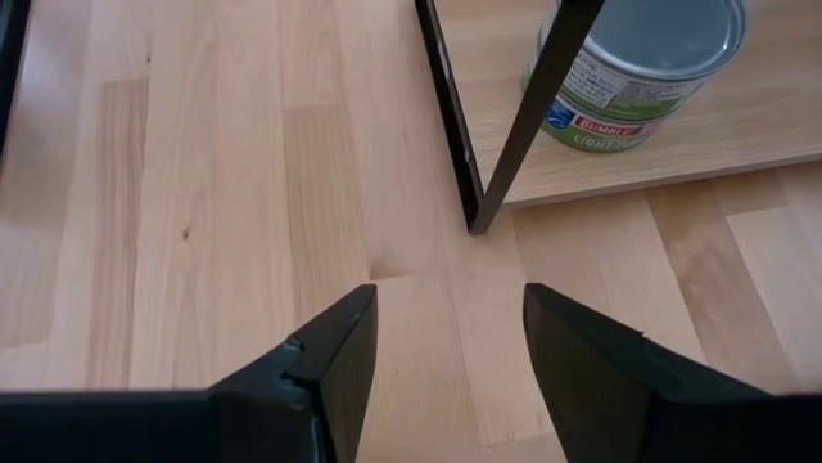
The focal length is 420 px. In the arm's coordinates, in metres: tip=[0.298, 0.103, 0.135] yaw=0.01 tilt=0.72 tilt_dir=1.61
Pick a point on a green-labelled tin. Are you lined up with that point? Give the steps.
Green-labelled tin: pixel (642, 64)
Where the gripper would land if lowered vertically: (435, 348)
Error right in the picture ≈ 0.089 m
Error up in the picture ≈ 0.110 m
Picture right, in the arm's axes = (cos(yaw), sin(yaw)) = (cos(0.01), sin(0.01)) = (1.000, 0.010)
Picture up, in the arm's axes = (-sin(yaw), cos(yaw)) = (-0.010, 1.000)
Move = error right · picture right + error up · picture up = 0.089 · (1.000, 0.010) + 0.110 · (-0.010, 1.000) = (0.088, 0.111) m
Goal = tip + move = (0.298, 0.103) + (0.088, 0.111) = (0.386, 0.214) m
Distance to move = √(0.088² + 0.111²) = 0.142 m
Lined up (within 0.02 m)? 0.142 ≥ 0.02, so no
